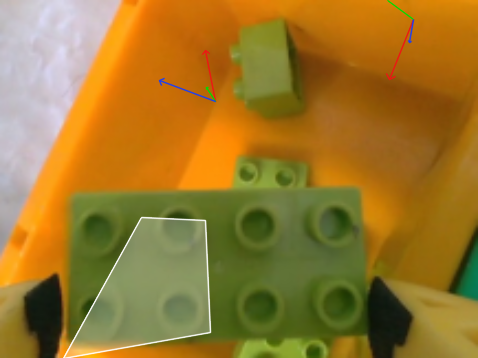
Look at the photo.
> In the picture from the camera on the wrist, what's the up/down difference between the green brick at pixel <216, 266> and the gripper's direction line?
up 0.4in
